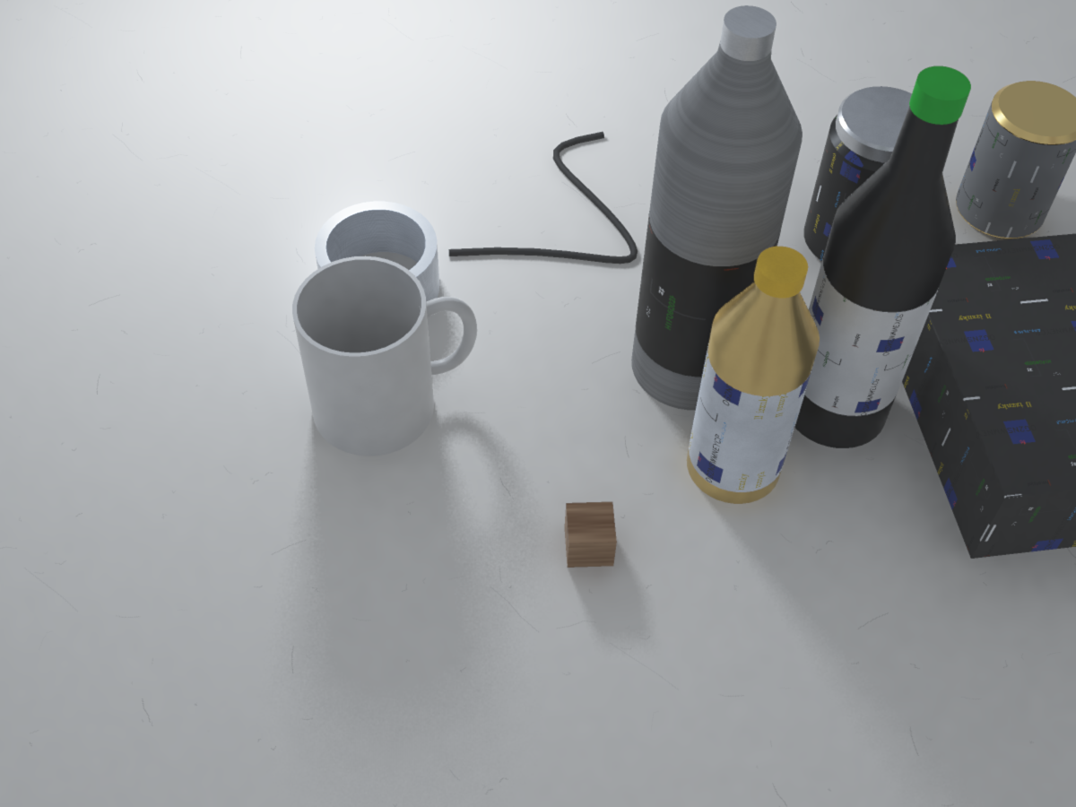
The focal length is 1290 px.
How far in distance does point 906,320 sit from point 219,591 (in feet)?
1.59

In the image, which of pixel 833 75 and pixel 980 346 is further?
pixel 833 75

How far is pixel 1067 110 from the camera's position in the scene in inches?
39.40

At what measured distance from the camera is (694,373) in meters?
0.92

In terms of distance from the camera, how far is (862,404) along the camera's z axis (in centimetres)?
89.6

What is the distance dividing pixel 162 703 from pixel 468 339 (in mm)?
320

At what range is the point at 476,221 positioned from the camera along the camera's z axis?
107.0 centimetres

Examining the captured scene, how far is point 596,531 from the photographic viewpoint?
855mm

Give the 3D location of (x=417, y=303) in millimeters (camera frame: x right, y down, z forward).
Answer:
(-83, -69, 892)

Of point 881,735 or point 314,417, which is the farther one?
point 314,417

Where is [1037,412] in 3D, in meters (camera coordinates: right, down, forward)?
(0.335, 0.006, 0.864)

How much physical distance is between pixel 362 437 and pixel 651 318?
0.719 feet

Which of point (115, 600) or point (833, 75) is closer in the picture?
point (115, 600)

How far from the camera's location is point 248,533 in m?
0.89

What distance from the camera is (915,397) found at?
3.121 ft

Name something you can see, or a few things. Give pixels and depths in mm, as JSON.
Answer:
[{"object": "bottle", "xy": [883, 272], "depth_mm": 792}, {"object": "can", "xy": [1019, 160], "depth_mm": 1002}]

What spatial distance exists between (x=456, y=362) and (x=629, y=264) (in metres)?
0.19

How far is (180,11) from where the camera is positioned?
1234 millimetres
